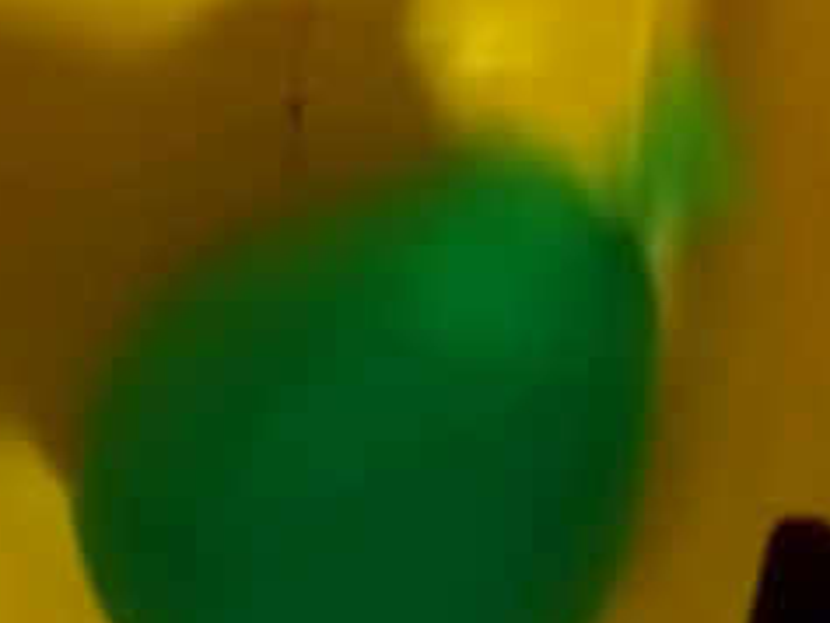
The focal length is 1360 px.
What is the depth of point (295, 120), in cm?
18.2
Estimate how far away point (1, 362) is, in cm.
18.8
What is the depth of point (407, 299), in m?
0.181
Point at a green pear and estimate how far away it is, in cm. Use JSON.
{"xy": [369, 456], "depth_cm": 18.3}
